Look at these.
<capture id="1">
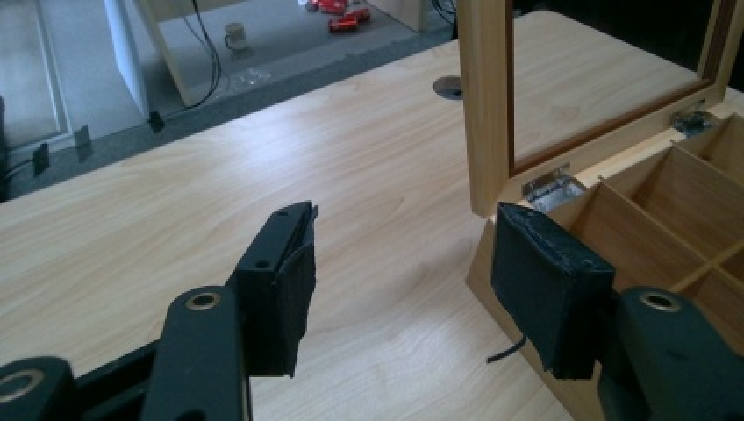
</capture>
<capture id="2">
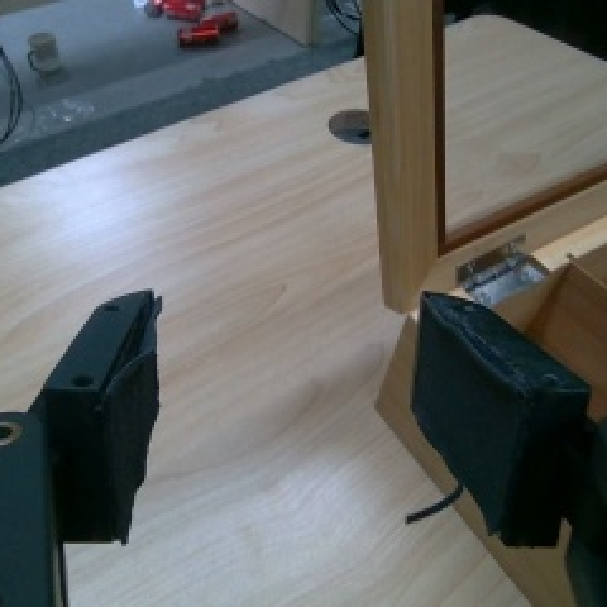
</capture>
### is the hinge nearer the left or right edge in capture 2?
right

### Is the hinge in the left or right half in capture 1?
right

